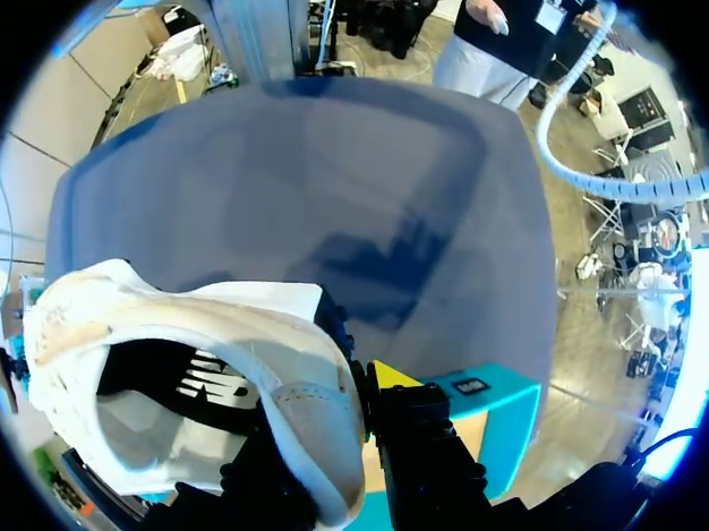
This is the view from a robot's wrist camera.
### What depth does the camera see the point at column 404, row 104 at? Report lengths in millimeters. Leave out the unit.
430

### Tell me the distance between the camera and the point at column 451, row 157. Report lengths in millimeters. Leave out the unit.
430

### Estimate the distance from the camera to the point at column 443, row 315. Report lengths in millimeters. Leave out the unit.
403

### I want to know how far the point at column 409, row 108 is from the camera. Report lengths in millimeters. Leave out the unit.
430

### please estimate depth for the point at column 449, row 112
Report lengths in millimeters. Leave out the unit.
442

